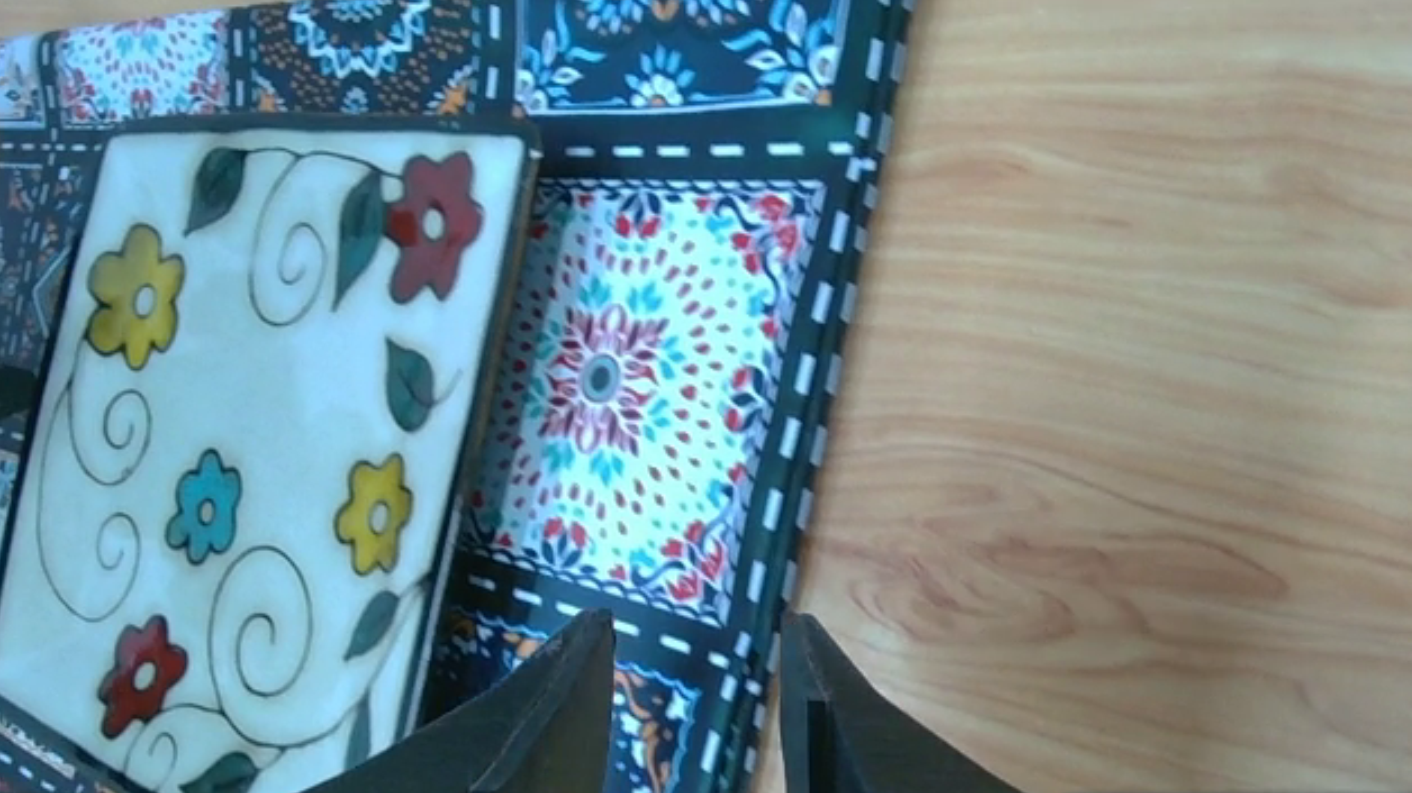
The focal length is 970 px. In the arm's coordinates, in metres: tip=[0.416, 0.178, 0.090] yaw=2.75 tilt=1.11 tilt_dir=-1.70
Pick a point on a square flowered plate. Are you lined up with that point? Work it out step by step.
Square flowered plate: at (255, 432)
Where the gripper would land, going straight down: (850, 653)
Offset right in the picture ≈ -0.188 m
Offset up in the picture ≈ 0.070 m
Picture right, in the arm's axes = (cos(yaw), sin(yaw)) = (cos(2.75), sin(2.75)) = (-0.924, 0.382)
Picture up, in the arm's axes = (-sin(yaw), cos(yaw)) = (-0.382, -0.924)
Move = offset right × picture right + offset up × picture up = -0.188 × (-0.924, 0.382) + 0.070 × (-0.382, -0.924) = (0.147, -0.136) m
Goal = tip + move = (0.416, 0.178) + (0.147, -0.136) = (0.563, 0.042) m
Length of the move = √(0.147² + (-0.136)²) = 0.200 m
Lined up (within 0.02 m)? 0.200 ≥ 0.02, so no
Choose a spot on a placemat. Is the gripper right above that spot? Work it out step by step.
Placemat: at (704, 88)
Where the gripper would land, going straight down: (850, 653)
Offset right in the picture ≈ -0.030 m
Offset up in the picture ≈ 0.136 m
Picture right, in the arm's axes = (cos(yaw), sin(yaw)) = (cos(2.75), sin(2.75)) = (-0.924, 0.382)
Picture up, in the arm's axes = (-sin(yaw), cos(yaw)) = (-0.382, -0.924)
Move = offset right × picture right + offset up × picture up = -0.030 × (-0.924, 0.382) + 0.136 × (-0.382, -0.924) = (-0.024, -0.137) m
Goal = tip + move = (0.416, 0.178) + (-0.024, -0.137) = (0.392, 0.041) m
Length of the move = √((-0.024)² + (-0.137)²) = 0.139 m
Lined up (within 0.02 m)? 0.139 ≥ 0.02, so no
